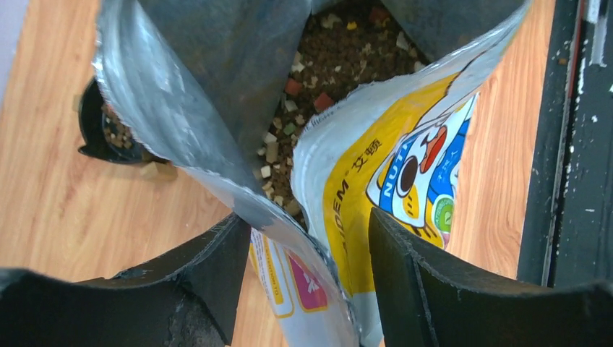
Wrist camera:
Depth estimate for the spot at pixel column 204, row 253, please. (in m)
About 0.089 m
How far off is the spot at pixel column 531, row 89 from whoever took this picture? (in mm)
About 367 mm
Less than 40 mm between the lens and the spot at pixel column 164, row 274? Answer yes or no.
No
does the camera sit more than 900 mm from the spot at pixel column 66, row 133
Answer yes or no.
No
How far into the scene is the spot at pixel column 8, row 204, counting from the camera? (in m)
About 0.423 m
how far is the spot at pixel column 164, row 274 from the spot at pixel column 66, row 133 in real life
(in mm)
About 472 mm
